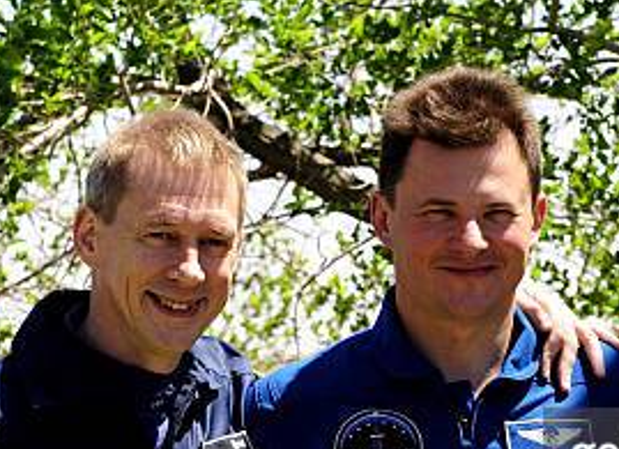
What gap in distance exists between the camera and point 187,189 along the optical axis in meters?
3.47

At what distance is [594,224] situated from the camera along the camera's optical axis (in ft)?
20.8

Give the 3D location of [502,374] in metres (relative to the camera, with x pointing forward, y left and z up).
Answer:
(3.53, -0.35, -0.27)

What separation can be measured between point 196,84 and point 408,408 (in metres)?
2.97

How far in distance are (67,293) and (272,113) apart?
330cm

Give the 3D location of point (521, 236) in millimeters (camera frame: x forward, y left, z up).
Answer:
(3520, -377, -20)

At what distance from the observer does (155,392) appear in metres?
3.47

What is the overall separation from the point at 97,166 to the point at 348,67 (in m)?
3.12

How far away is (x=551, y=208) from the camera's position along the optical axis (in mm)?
6296

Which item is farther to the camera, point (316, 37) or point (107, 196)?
point (316, 37)

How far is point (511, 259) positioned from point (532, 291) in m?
0.29

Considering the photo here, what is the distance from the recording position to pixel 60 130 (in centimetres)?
628

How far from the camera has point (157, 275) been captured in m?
3.42

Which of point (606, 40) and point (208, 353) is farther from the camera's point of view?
point (606, 40)

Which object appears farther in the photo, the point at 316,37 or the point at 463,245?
the point at 316,37

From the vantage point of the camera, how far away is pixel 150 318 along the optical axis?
3.43 metres

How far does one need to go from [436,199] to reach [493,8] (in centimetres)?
307

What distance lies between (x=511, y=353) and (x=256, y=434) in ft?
1.61

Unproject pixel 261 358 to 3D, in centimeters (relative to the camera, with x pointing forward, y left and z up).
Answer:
(757, 18, -51)

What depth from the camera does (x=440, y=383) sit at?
11.6 feet

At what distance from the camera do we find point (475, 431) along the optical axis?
3.48 metres
